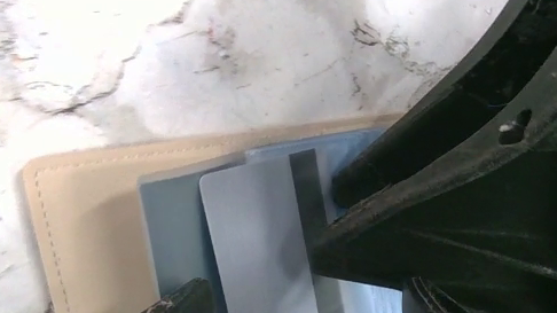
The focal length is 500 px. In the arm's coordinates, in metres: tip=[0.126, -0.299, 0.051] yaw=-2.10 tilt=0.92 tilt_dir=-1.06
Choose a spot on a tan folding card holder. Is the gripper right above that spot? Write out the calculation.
Tan folding card holder: pixel (80, 184)
Spot straight below the gripper: (264, 272)
Gap right in the picture ≈ -0.055 m
Gap up in the picture ≈ 0.031 m
Picture right, in the arm's axes = (cos(yaw), sin(yaw)) = (cos(-2.10), sin(-2.10)) = (-0.505, -0.863)
Picture up, in the arm's axes = (-sin(yaw), cos(yaw)) = (0.863, -0.505)
Move = gap right × picture right + gap up × picture up = -0.055 × (-0.505, -0.863) + 0.031 × (0.863, -0.505) = (0.055, 0.032) m
Target = tip + move = (0.126, -0.299) + (0.055, 0.032) = (0.181, -0.267) m
Distance to move = √(0.055² + 0.032²) = 0.064 m
Lined up (within 0.02 m)? 0.064 ≥ 0.02, so no
